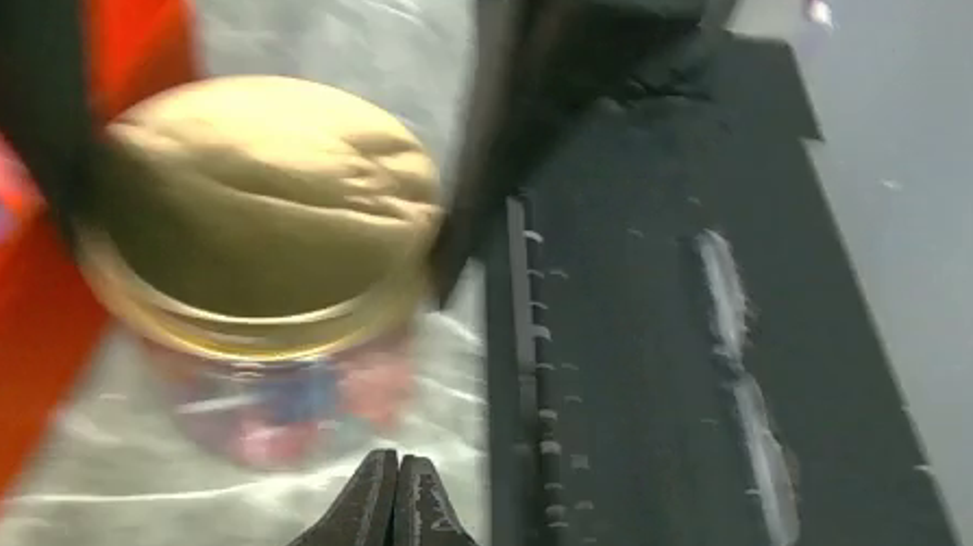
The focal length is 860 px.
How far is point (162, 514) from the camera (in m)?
0.226
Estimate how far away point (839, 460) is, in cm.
25.2
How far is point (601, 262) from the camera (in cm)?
29.1
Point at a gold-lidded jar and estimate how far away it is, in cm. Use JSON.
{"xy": [257, 229], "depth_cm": 19.2}
